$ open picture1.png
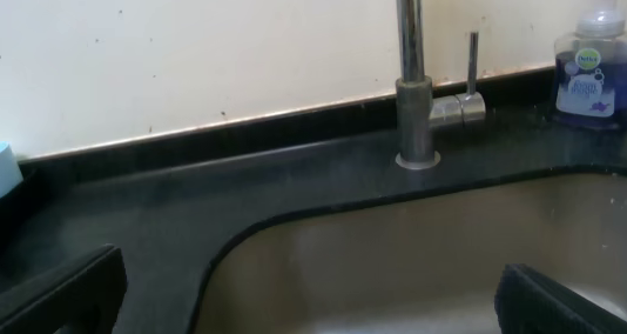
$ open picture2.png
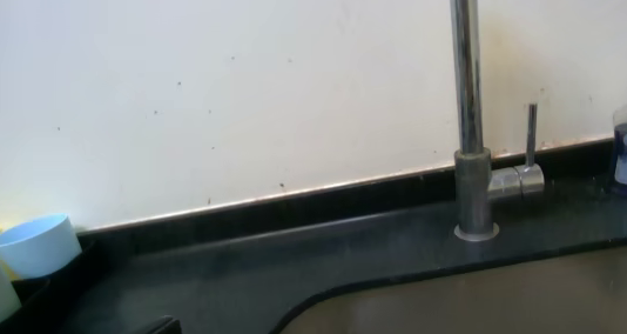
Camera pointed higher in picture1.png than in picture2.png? No
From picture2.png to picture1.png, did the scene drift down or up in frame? Up
